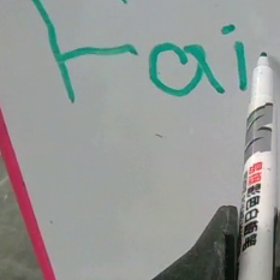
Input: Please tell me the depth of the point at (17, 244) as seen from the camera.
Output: 39.9 cm
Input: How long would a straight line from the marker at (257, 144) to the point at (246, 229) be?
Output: 3.3 cm
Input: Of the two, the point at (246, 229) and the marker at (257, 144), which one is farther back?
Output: the marker at (257, 144)
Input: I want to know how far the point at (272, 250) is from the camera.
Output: 12.2 cm
